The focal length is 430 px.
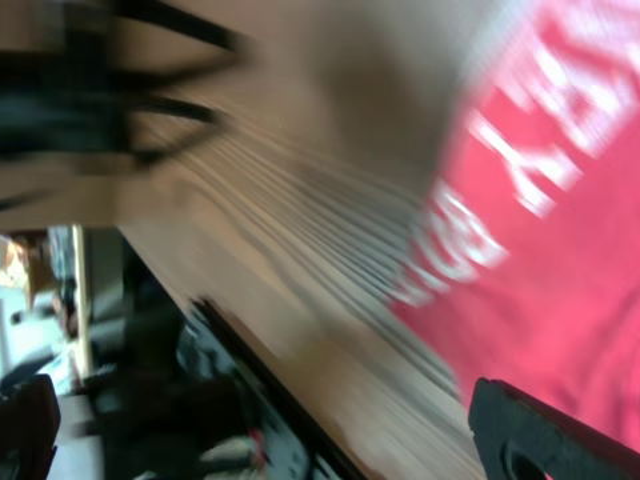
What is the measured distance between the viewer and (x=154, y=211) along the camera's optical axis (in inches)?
24.97

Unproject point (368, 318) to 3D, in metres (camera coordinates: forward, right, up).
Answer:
(0.308, 0.033, -0.055)

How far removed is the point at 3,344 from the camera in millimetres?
2131

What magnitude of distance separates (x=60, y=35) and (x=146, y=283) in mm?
1963

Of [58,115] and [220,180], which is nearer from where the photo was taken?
[58,115]

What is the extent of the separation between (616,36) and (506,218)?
0.08 meters

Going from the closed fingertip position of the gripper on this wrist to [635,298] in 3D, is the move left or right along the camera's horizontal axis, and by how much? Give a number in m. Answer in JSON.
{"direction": "right", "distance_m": 0.136}

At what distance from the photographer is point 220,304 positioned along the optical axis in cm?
49.0

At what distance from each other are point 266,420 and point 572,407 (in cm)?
24.7

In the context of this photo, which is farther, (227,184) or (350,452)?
(227,184)

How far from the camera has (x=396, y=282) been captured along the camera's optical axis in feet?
0.93

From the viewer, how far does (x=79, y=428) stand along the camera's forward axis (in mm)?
292

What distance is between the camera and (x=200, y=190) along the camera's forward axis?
1.628 ft

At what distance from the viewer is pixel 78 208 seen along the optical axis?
0.76 m

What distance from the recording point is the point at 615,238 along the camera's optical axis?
190 millimetres

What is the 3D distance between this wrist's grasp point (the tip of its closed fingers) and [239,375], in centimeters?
33.7

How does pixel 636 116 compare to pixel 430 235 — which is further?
pixel 430 235

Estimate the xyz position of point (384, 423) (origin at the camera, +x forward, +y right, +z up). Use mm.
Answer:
(307, 44, -128)

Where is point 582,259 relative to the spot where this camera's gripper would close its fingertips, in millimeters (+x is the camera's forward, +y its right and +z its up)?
(106, 123, 26)

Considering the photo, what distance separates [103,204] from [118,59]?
2.225ft

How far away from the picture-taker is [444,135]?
0.24m

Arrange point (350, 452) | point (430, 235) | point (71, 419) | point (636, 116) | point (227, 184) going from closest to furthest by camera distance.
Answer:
point (636, 116), point (430, 235), point (71, 419), point (350, 452), point (227, 184)

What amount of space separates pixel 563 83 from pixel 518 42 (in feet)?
0.10

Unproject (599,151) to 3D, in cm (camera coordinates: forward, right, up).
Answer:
(19.1, 11.5, 3.7)

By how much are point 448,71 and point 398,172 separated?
2.49 inches

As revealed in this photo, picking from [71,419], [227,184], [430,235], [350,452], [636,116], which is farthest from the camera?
[227,184]

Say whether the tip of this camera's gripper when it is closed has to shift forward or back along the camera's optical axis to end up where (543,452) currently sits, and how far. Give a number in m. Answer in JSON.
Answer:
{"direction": "back", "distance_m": 0.018}
